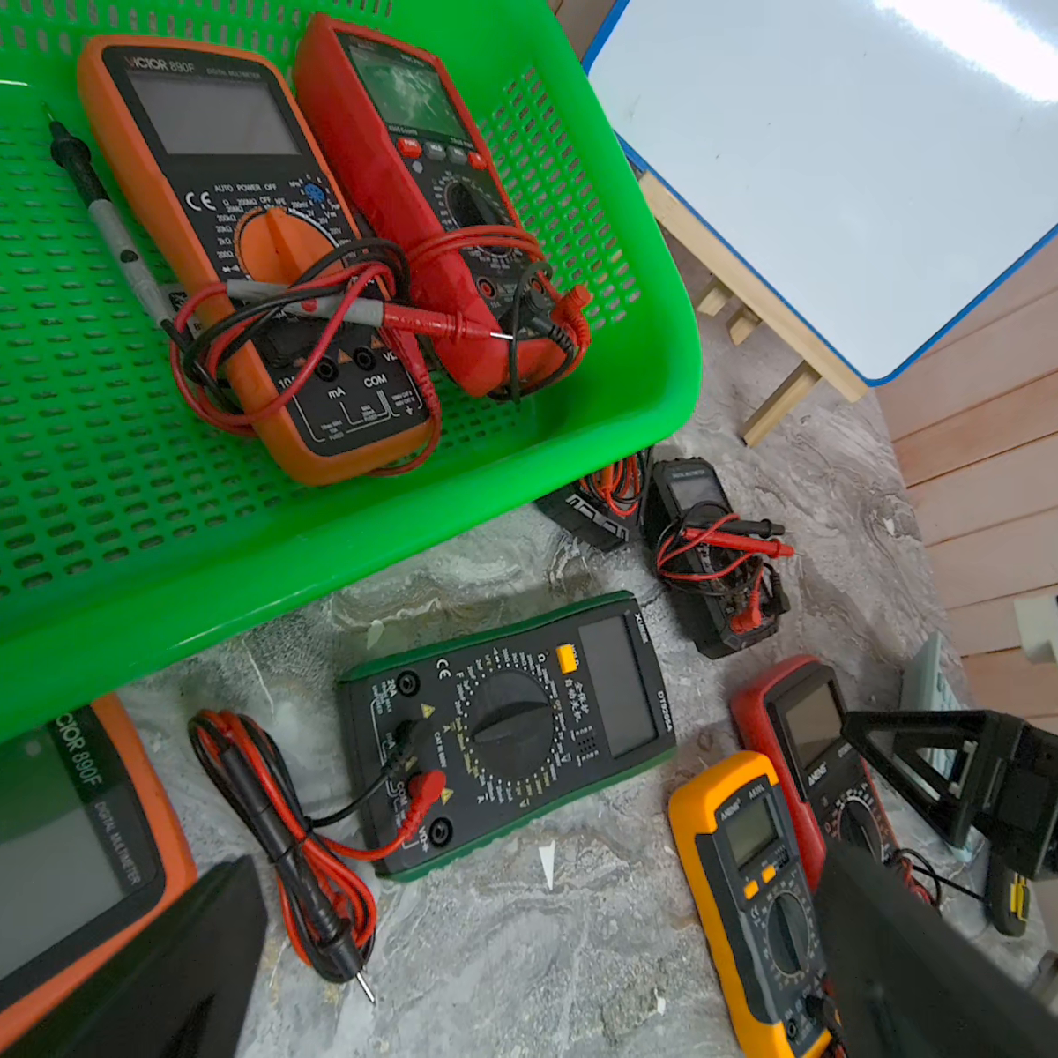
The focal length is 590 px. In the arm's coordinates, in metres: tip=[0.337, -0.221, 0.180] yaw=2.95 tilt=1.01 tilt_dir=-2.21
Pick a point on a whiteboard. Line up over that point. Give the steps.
Whiteboard: at (853, 183)
Going straight down, the gripper lands at: (308, 841)
Offset right in the picture ≈ 0.229 m
Offset up in the picture ≈ 0.325 m
Picture right, in the arm's axes = (cos(yaw), sin(yaw)) = (cos(2.95), sin(2.95)) = (-0.982, 0.190)
Picture up, in the arm's axes = (-sin(yaw), cos(yaw)) = (-0.190, -0.982)
Move = offset right · picture right + offset up · picture up = 0.229 · (-0.982, 0.190) + 0.325 · (-0.190, -0.982) = (-0.287, -0.276) m
Goal = tip + move = (0.337, -0.221) + (-0.287, -0.276) = (0.050, -0.497) m
Distance to move = √((-0.287)² + (-0.276)²) = 0.398 m
Lined up to begin with (within 0.02 m)? 0.398 ≥ 0.02, so no
